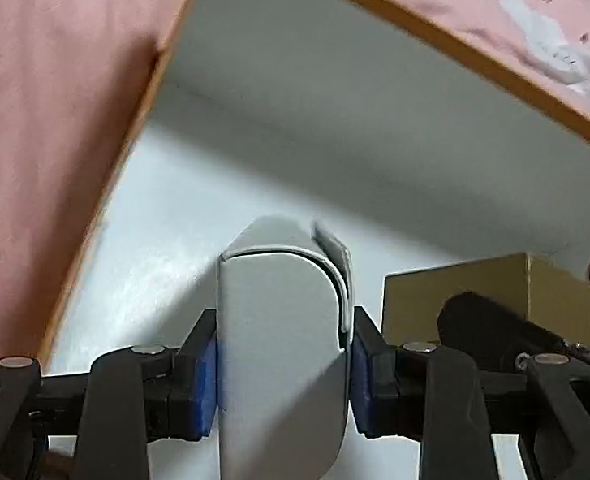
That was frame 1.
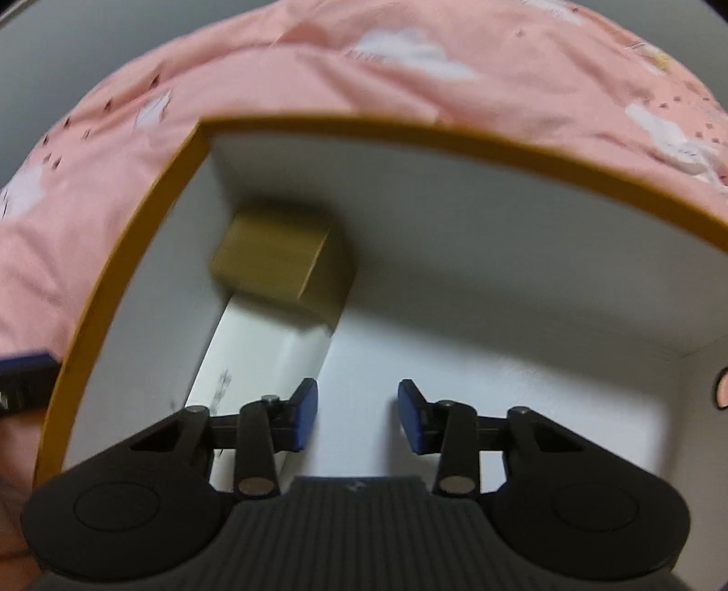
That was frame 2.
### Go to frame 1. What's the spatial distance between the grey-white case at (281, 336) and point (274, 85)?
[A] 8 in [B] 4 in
[A] 8 in

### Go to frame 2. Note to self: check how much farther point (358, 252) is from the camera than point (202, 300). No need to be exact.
1 in

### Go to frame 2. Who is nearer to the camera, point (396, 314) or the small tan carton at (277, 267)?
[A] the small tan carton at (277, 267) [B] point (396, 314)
[A] the small tan carton at (277, 267)

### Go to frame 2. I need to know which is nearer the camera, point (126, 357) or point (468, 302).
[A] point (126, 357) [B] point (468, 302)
[A] point (126, 357)

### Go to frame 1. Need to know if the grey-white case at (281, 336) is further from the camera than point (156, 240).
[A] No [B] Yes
[A] No

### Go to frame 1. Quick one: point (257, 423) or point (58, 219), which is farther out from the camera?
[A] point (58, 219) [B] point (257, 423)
[A] point (58, 219)

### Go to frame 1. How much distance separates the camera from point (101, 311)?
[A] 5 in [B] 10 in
[B] 10 in

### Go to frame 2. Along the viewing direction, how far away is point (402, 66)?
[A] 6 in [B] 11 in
[B] 11 in

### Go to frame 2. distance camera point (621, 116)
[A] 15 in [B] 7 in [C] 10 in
[C] 10 in

